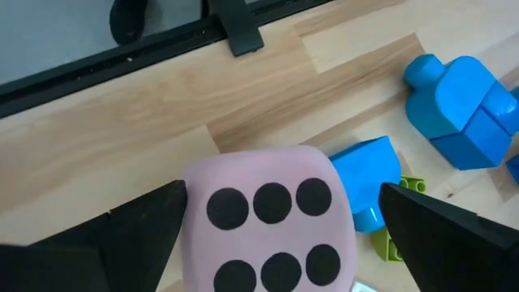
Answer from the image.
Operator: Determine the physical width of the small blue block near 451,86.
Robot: 61 mm
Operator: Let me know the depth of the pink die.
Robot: 108 mm
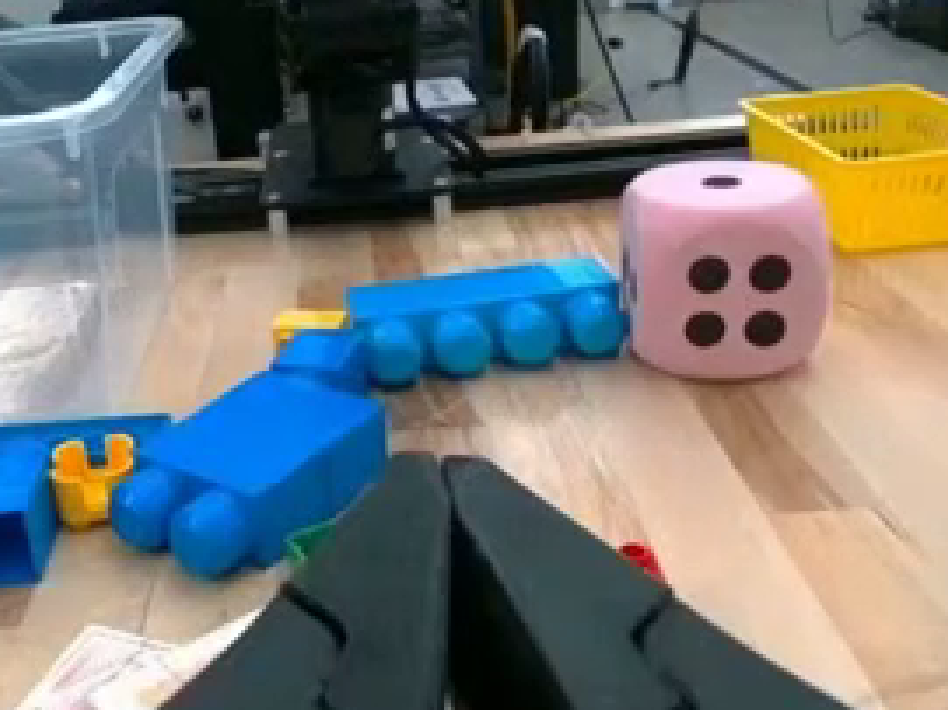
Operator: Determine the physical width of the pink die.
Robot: 85 mm
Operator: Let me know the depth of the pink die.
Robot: 476 mm
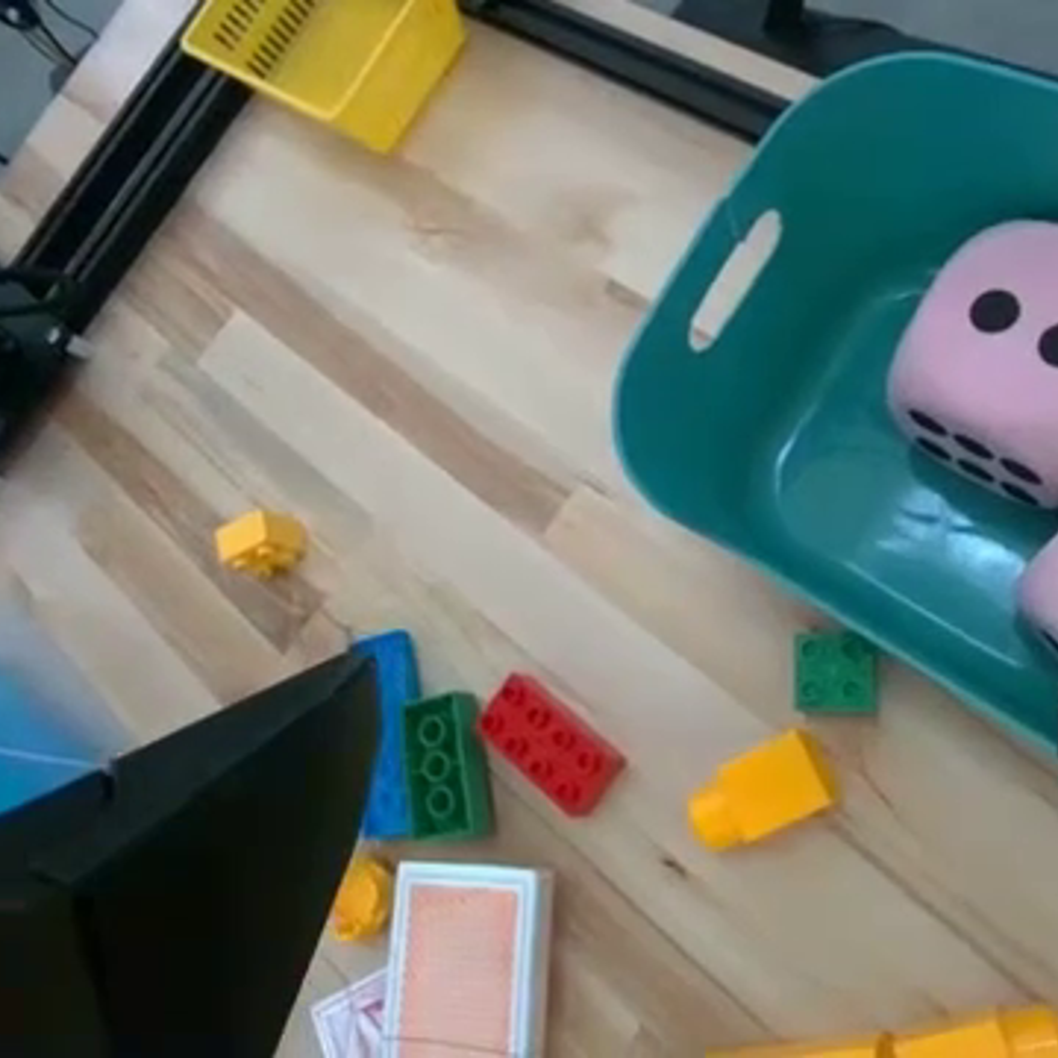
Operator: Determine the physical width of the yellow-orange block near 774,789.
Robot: 31 mm
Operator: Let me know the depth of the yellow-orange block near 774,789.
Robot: 374 mm
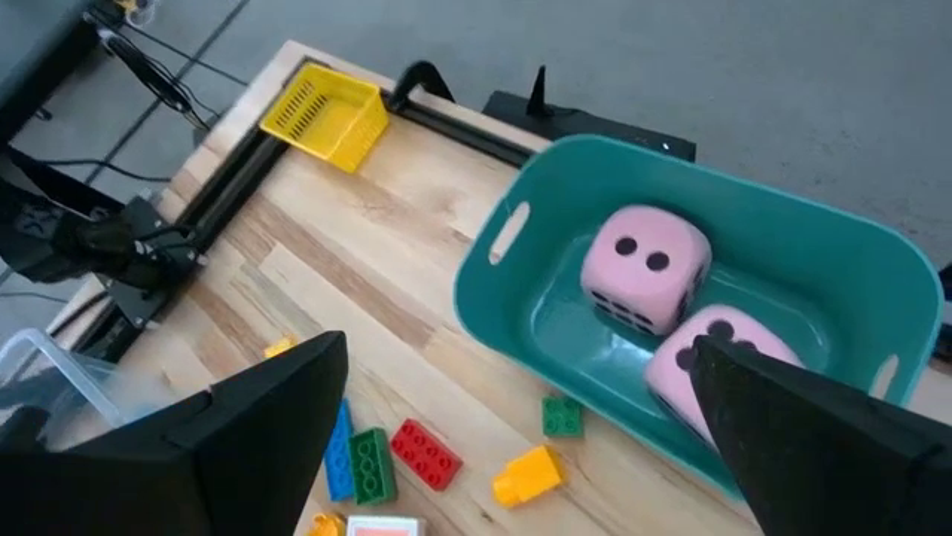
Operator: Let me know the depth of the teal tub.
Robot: 348 mm
